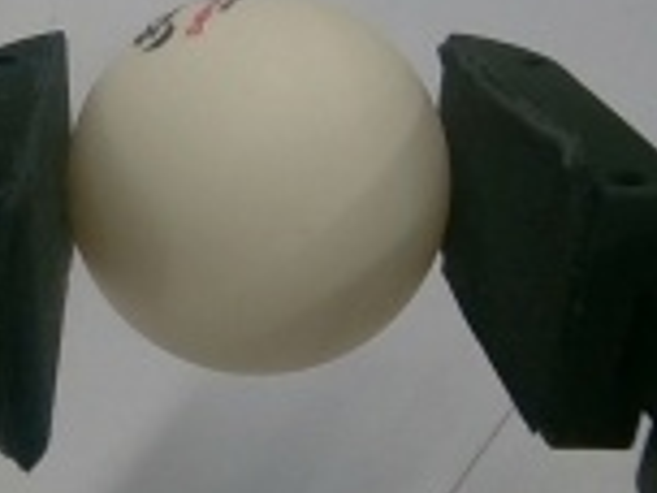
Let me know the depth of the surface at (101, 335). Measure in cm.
Around 17.4 cm.
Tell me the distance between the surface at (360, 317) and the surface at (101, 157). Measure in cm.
Around 3.3 cm.
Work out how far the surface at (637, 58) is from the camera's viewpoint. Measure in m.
Around 0.234 m.
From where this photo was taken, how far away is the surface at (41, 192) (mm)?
Around 88 mm.
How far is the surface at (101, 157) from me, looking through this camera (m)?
Around 0.099 m.
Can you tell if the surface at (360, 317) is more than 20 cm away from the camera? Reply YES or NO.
NO.
